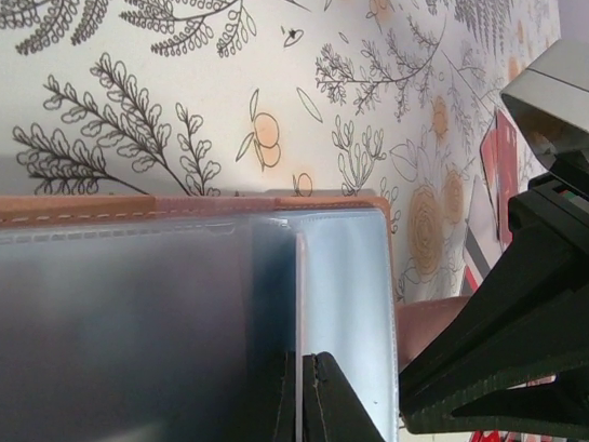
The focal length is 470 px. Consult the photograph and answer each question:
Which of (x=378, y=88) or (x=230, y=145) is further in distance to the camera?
(x=378, y=88)

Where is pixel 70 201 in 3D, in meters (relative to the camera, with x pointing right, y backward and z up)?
(-0.037, -0.076, 0.003)

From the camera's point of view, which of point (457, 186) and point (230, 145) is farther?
point (457, 186)

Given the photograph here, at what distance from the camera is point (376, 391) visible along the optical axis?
0.474 feet

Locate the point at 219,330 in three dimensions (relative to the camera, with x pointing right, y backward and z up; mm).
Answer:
(-16, -99, -23)

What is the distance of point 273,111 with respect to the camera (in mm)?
119

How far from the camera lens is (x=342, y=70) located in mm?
146

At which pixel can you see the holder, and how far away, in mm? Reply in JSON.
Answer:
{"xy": [103, 319], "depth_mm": 81}

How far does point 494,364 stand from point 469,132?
0.145 m

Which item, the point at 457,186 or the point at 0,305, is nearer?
the point at 0,305

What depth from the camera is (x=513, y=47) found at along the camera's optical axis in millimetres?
351

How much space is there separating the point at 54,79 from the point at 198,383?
62mm

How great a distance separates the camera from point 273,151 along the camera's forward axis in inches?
4.67

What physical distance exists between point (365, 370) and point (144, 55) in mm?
106

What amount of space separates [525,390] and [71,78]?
0.566ft

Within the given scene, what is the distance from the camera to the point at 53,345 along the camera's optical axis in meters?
0.075

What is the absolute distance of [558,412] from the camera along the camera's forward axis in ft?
0.535

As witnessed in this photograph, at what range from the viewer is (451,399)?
15.1 cm
